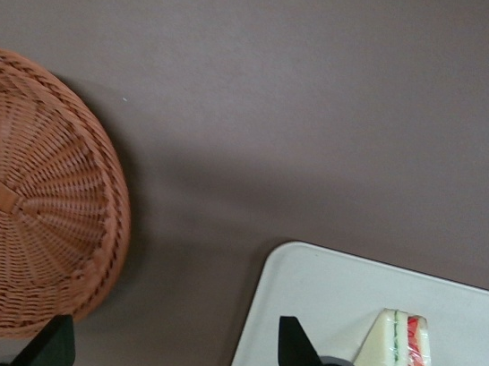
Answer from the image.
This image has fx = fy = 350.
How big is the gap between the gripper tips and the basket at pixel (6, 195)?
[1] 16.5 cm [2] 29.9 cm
2
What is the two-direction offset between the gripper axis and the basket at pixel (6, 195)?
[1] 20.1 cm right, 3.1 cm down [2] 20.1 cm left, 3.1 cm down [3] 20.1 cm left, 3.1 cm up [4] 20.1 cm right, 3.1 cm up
3
